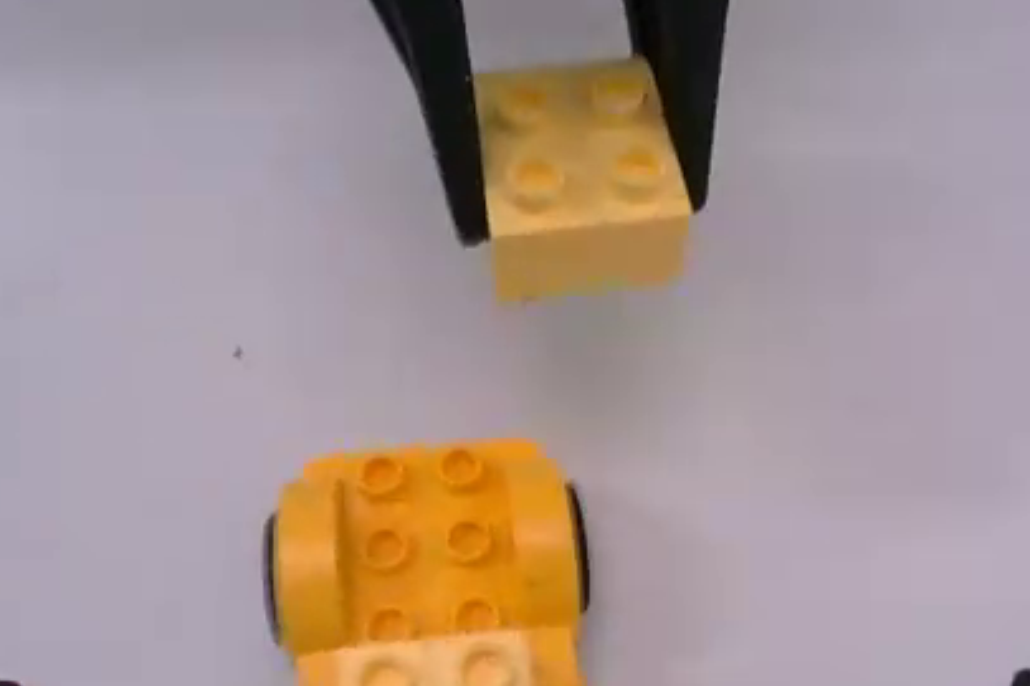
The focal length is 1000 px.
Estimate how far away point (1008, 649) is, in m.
0.20
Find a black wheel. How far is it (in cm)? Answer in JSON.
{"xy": [575, 510], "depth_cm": 19.9}
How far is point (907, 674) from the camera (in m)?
0.20
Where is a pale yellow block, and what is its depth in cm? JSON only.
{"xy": [588, 203], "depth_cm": 15.8}
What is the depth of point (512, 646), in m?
0.16
